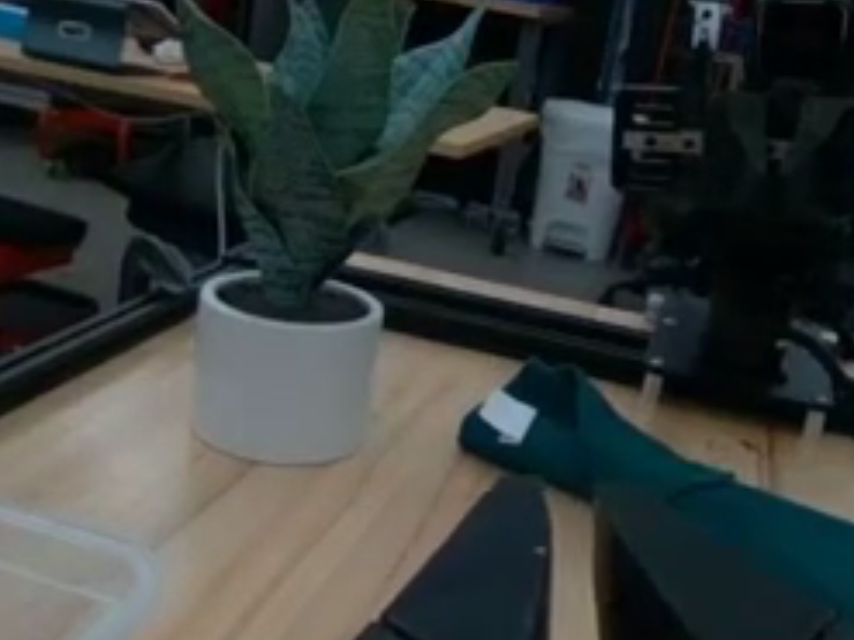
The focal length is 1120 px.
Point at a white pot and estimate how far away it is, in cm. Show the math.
Position in the image: (281, 371)
Edge pixels: (198, 358), (373, 383)
Apparent span = √((373 - 198)² + (383 - 358)²) = 177 px
Real span ≈ 9.1 cm
Depth = focal length · real span / apparent span = 1120 · 9.1 / 177 = 57.6 cm
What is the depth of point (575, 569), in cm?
52.0
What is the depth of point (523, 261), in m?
5.051
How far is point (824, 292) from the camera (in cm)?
75.3
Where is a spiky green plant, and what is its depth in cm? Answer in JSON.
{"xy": [337, 119], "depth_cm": 55.1}
